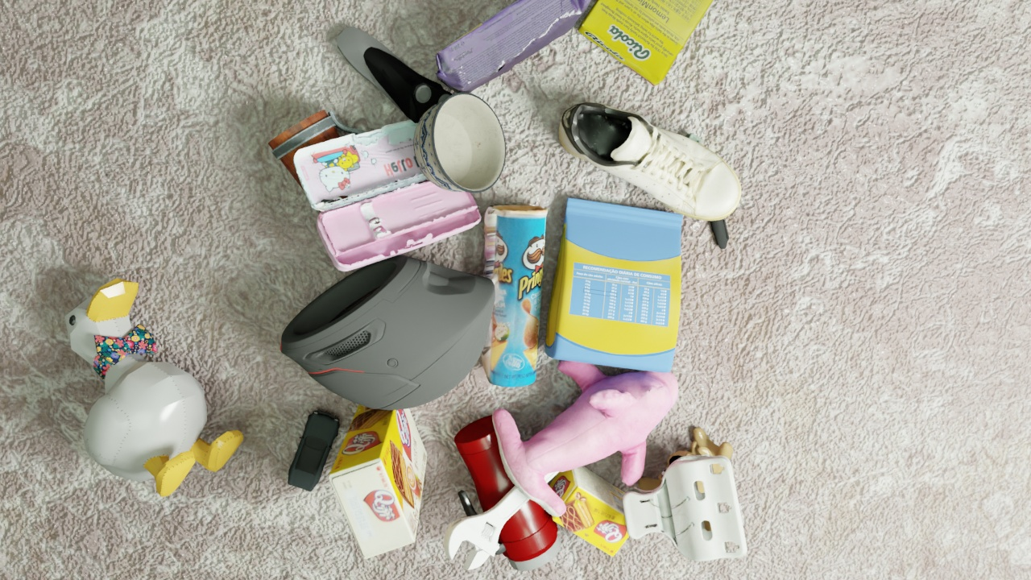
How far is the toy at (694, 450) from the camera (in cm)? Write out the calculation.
Edge pixels: (635, 486), (733, 448)
Actual size parallel to the image plane ≈ 14.3 cm
Apparent size = √((733 − 635)² + (486 − 448)²) = 105 px
Focal length ≈ 740 px
Distance = focal length × actual size ÷ apparent size = 740 × 14.3 ÷ 105 = 100.8 cm
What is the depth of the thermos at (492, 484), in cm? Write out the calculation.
Edge pixels: (458, 431), (540, 566)
Actual size parallel to the image plane ≈ 21.2 cm
Apparent size = √((540 − 458)² + (566 − 431)²) = 158 px
Distance = focal length × actual size ÷ apparent size = 740 × 21.2 ÷ 158 = 99.3 cm
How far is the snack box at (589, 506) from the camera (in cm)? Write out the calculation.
Edge pixels: (550, 483), (628, 534)
Actual size parallel to the image plane ≈ 12.8 cm
Apparent size = √((628 − 550)² + (534 − 483)²) = 93 px
Distance = focal length × actual size ÷ apparent size = 740 × 12.8 ÷ 93 = 101.8 cm
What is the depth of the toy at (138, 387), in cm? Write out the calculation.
Edge pixels: (95, 291), (219, 469)
Actual size parallel to the image plane ≈ 27.1 cm
Apparent size = √((219 − 95)² + (469 − 291)²) = 217 px
Distance = focal length × actual size ÷ apparent size = 740 × 27.1 ÷ 217 = 92.4 cm
